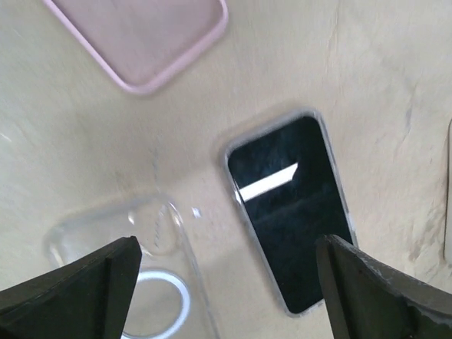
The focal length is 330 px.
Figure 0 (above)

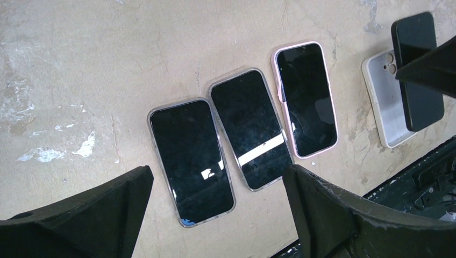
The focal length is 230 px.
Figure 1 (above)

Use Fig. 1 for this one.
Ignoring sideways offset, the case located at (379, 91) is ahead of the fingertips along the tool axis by 209 millimeters.
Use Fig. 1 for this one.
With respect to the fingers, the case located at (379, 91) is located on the right.
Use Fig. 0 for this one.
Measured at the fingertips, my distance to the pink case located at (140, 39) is 119 millimeters.
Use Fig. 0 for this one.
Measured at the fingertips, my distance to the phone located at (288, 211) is 89 millimeters.
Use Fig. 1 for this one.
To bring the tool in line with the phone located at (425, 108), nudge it right.
